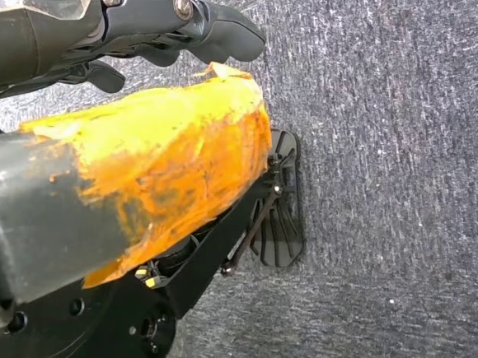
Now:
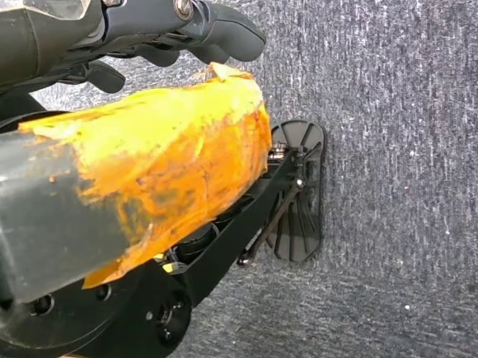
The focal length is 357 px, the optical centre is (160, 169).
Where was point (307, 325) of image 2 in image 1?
[300, 329]
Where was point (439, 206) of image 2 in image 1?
[410, 200]
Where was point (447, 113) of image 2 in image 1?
[406, 111]
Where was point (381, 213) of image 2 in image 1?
[358, 212]
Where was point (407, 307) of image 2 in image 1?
[391, 301]
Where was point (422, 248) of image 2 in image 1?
[399, 242]
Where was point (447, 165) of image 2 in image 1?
[413, 160]
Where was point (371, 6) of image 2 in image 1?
[327, 18]
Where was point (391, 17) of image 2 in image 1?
[346, 26]
